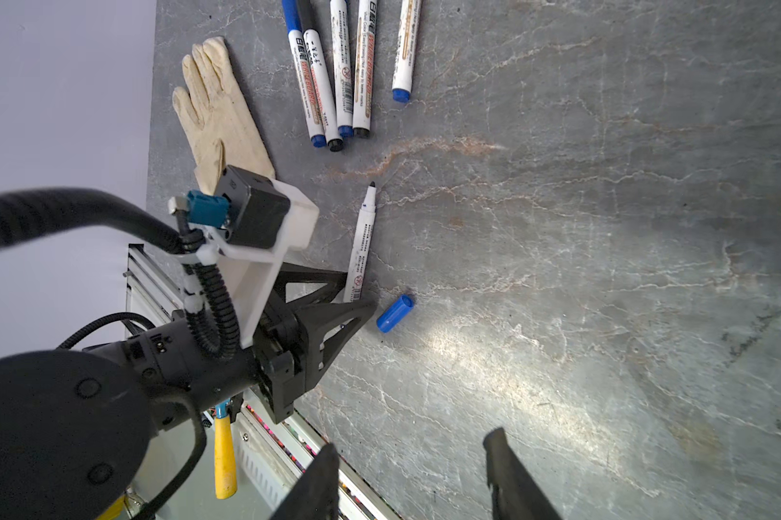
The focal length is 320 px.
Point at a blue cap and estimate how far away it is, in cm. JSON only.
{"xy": [397, 310], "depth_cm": 25.6}
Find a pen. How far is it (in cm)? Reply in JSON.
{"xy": [298, 46], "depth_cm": 29.9}
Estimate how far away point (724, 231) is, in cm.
15.7
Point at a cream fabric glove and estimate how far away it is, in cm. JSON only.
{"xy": [215, 116], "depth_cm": 39.4}
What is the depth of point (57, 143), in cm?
48.2
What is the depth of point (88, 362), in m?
0.11
